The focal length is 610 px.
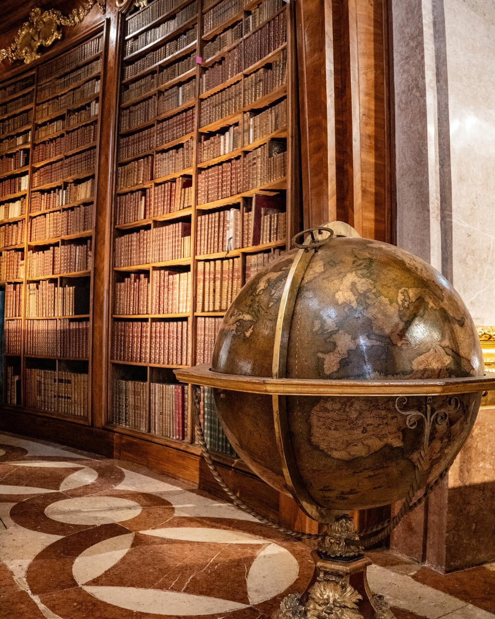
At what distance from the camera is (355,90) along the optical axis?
3164mm

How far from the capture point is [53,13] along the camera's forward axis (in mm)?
6137

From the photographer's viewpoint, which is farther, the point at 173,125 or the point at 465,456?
the point at 173,125

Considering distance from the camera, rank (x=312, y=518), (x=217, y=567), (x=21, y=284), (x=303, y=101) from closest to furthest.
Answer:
(x=312, y=518)
(x=217, y=567)
(x=303, y=101)
(x=21, y=284)

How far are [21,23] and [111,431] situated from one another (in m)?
4.52

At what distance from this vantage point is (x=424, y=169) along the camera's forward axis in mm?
2990

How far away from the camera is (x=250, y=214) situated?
4.05 metres

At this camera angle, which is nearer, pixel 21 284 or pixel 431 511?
pixel 431 511

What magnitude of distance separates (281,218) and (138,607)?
2.30 m

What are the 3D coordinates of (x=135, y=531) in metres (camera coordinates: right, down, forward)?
(-0.60, 1.19, 3.27)

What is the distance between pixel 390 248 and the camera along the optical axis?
1.77 metres

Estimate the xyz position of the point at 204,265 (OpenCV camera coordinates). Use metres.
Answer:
(-0.31, -0.32, 4.43)

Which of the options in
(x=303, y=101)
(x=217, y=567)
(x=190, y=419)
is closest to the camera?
(x=217, y=567)

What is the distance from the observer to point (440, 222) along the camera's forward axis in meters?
2.98

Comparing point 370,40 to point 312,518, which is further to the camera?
point 370,40

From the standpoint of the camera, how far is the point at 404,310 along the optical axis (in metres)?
1.60

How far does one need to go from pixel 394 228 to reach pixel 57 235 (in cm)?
397

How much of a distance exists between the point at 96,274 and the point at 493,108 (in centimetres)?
361

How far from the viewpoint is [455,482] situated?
2.81 metres

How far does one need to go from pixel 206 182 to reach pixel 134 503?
7.54 ft

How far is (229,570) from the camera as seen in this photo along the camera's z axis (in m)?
2.74

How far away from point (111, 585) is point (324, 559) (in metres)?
1.14

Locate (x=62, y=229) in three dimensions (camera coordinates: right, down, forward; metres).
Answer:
(-1.82, -0.79, 6.01)
